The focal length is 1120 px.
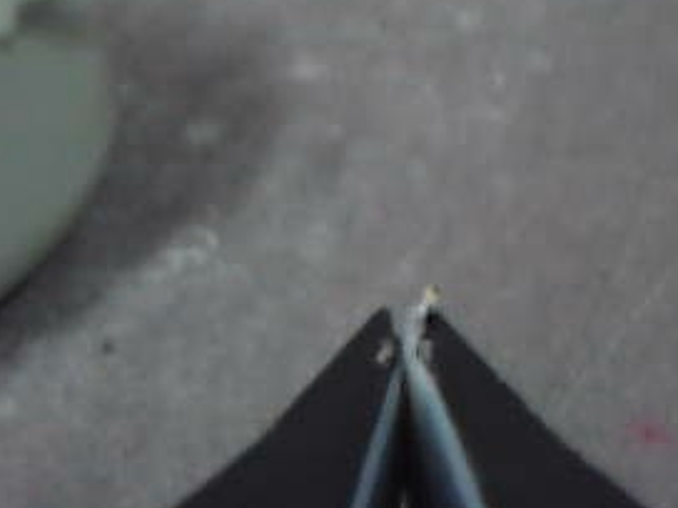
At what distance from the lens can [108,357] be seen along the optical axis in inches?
13.51

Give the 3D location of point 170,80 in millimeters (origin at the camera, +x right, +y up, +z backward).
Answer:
(-72, 75, -483)

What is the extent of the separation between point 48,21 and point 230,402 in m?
0.121

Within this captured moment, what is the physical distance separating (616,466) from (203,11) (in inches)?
12.95

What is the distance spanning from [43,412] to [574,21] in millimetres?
308

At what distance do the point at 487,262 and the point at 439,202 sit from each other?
39mm

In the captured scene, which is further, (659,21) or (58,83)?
(659,21)

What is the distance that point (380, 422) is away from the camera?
0.340 ft

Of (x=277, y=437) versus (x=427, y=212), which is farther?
(x=427, y=212)

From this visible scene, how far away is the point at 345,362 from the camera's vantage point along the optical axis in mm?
113

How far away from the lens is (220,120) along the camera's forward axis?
0.453 metres

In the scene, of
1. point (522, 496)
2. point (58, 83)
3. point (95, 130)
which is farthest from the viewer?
point (95, 130)

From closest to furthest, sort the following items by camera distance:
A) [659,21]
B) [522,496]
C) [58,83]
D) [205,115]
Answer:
[522,496]
[58,83]
[205,115]
[659,21]

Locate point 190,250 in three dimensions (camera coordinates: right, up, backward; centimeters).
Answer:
(-5.0, 0.2, -38.4)

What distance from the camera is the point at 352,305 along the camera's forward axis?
0.356m

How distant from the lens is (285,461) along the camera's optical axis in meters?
0.094

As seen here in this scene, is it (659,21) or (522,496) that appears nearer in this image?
(522,496)

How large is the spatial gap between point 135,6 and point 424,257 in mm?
250

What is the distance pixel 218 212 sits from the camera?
0.402m

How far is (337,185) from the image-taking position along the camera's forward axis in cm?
41.1

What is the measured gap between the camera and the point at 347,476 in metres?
0.092

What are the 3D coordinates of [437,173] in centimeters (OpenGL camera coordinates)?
(3.6, 3.0, -41.4)

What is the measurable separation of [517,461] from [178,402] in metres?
0.241
